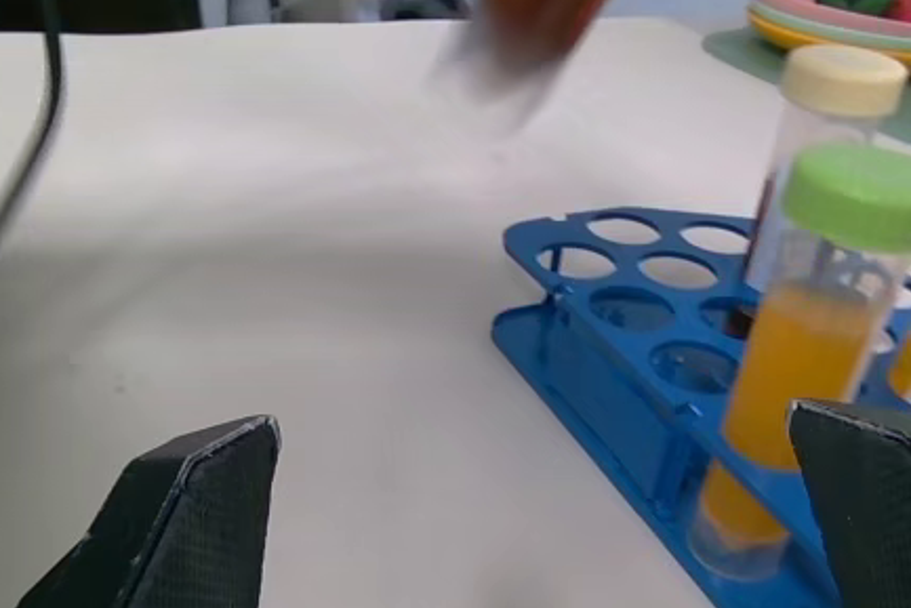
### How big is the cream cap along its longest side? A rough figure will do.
4 cm end to end.

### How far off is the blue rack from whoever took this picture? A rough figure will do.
24 cm.

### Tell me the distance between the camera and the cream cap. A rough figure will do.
It's roughly 24 cm from the lens.

